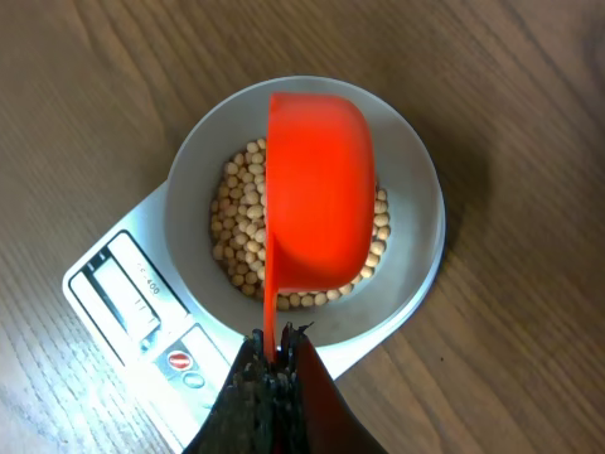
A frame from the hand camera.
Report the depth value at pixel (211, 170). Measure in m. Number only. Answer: 0.207
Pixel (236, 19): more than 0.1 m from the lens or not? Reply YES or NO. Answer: YES
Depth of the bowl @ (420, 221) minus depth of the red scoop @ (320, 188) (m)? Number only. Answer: 0.088
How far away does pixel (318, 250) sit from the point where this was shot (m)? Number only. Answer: 0.098
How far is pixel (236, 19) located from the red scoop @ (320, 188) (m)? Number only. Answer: 0.227
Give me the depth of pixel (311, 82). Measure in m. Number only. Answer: 0.182
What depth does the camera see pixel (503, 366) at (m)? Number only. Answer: 0.248
